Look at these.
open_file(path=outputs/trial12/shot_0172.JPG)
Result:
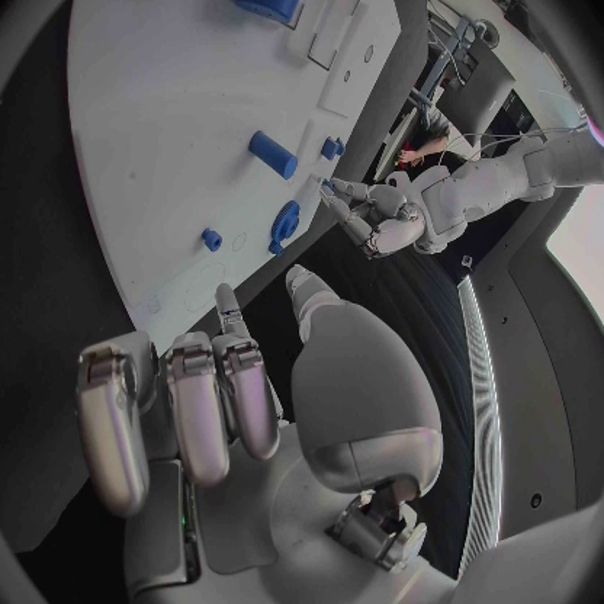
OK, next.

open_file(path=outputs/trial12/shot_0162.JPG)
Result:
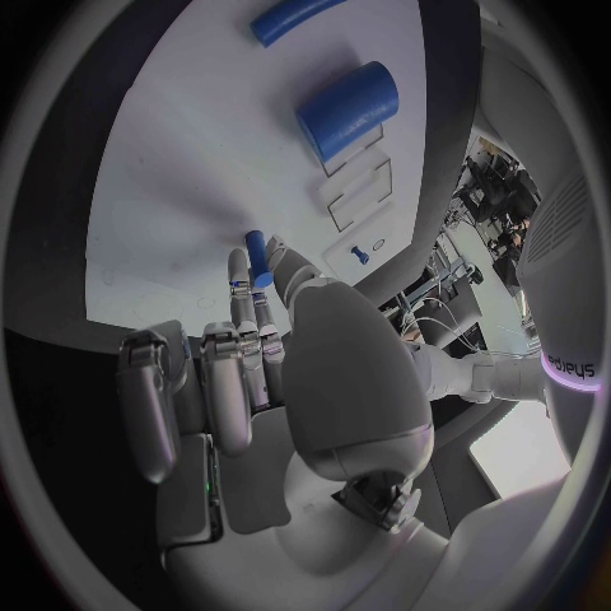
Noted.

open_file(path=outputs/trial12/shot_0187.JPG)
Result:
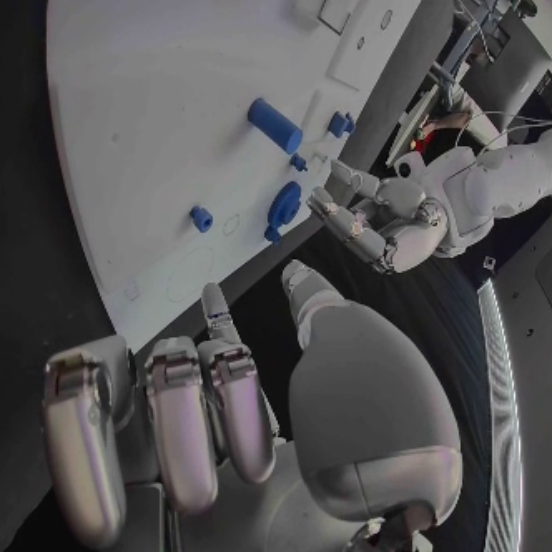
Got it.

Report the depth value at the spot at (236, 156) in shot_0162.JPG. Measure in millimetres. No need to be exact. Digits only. 87
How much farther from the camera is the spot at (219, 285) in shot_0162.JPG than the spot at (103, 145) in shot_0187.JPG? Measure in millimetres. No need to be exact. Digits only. 92
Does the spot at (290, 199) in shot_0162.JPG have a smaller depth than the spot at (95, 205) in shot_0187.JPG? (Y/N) N
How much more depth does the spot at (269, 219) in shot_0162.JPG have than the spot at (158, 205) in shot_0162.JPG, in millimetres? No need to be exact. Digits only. 57
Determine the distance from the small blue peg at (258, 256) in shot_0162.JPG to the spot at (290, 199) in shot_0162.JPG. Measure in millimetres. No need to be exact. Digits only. 49
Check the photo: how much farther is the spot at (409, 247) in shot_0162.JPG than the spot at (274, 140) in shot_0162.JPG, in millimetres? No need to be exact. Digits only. 234
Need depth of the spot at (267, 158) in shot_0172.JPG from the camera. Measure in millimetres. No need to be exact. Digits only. 129
